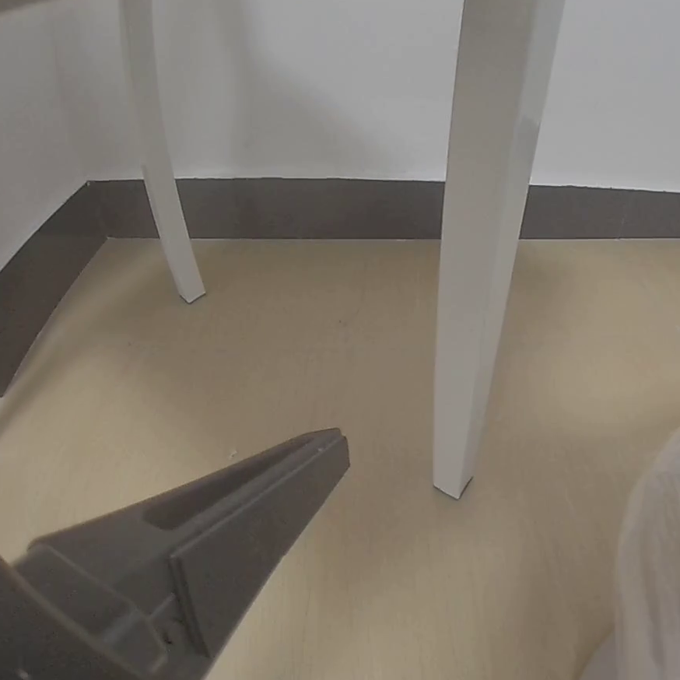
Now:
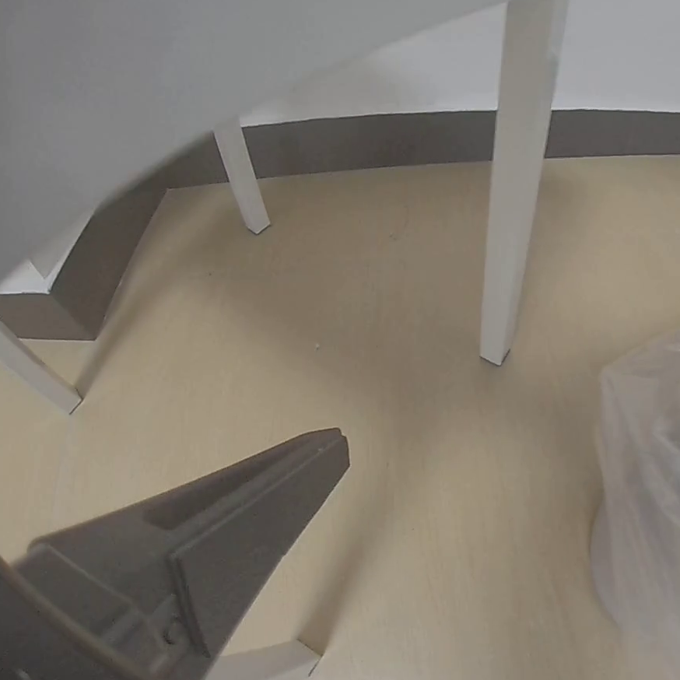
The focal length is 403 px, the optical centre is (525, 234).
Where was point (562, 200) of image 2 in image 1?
[545, 290]
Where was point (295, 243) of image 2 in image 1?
[228, 321]
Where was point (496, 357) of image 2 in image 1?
[454, 489]
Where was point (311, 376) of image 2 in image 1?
hidden
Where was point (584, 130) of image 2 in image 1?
[568, 209]
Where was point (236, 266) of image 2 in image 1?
[159, 340]
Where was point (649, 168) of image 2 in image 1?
[641, 252]
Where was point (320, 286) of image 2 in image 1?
[247, 377]
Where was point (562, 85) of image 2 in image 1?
[542, 157]
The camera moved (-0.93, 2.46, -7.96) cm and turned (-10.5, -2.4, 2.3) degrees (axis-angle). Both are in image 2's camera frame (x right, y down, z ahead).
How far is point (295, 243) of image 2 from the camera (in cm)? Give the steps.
Match in image 1: (228, 321)
Lens distortion: too large to triangulate
Depth by eye: about 48.8 cm
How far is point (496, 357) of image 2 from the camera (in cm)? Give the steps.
Match in image 1: (454, 489)
Lens distortion: too large to triangulate
Depth by eye: about 39.7 cm
